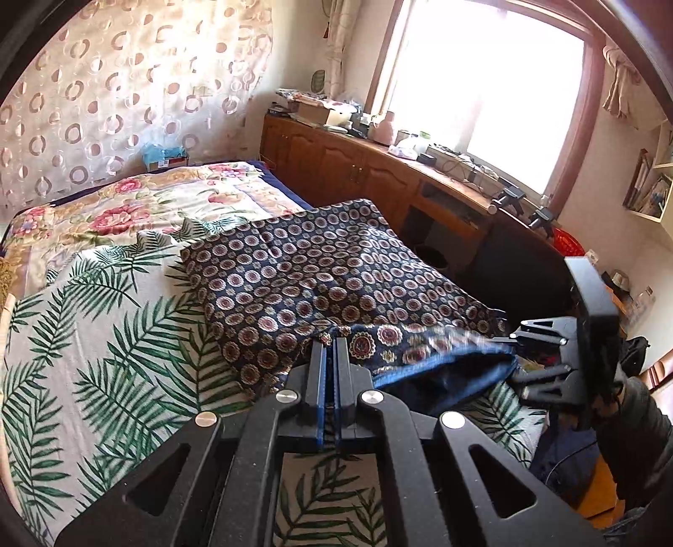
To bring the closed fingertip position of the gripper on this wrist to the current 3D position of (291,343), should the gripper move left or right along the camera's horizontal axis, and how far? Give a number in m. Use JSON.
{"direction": "left", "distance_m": 0.029}

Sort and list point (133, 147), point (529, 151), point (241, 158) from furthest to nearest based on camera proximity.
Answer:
point (241, 158) → point (133, 147) → point (529, 151)

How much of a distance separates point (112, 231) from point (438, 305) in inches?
37.58

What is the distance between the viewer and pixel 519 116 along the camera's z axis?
3.151 ft

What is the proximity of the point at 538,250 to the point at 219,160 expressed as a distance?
81.82 inches

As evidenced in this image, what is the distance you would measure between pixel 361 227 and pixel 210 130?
1.856m

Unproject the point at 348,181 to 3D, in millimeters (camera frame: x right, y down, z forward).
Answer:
(107, -597, 1448)

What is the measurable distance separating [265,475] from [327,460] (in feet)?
0.451

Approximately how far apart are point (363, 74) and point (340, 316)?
6.634 ft

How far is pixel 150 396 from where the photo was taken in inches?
5.95

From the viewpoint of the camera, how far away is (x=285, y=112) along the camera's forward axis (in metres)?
1.645

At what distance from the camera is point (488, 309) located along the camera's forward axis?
26.0 cm

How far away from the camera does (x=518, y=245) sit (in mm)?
608

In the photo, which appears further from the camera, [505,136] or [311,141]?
[311,141]

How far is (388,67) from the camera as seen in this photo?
1.346 m

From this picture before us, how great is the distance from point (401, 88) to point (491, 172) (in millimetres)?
895

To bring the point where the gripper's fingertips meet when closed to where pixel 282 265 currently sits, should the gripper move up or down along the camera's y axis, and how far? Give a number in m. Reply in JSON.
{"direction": "up", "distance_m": 0.053}

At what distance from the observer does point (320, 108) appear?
4.631 feet

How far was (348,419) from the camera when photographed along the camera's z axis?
0.237 ft

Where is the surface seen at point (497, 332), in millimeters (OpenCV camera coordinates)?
(186, 55, 241)

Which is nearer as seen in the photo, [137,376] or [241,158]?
[137,376]

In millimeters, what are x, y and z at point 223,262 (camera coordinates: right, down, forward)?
(-110, -21, 253)

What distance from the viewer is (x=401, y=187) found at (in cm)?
122.4

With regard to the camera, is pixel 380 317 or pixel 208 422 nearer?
pixel 208 422

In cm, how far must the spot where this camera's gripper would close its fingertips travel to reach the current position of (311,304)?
10.3

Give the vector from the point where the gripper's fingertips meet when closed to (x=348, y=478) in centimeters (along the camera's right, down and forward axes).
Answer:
(1.4, 10.6, 1.8)

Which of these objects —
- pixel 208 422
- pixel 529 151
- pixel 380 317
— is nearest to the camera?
pixel 208 422
